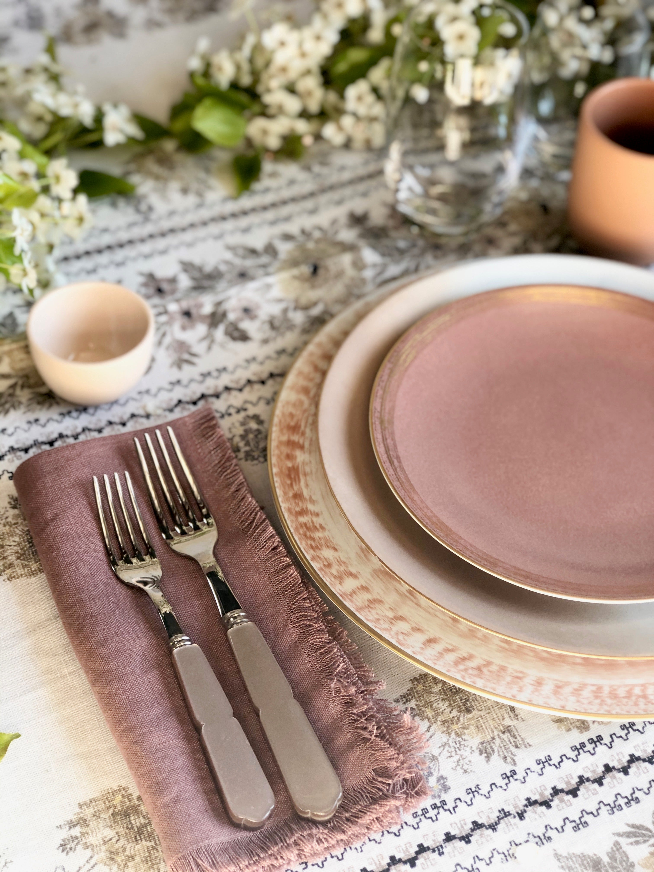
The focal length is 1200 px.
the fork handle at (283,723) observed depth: 462 millimetres
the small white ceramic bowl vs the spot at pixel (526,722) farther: The small white ceramic bowl
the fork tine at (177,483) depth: 535 millimetres
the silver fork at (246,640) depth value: 484 millimetres
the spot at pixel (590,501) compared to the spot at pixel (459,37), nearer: The spot at pixel (590,501)
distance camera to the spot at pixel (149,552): 511 millimetres
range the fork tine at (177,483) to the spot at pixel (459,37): 285 millimetres
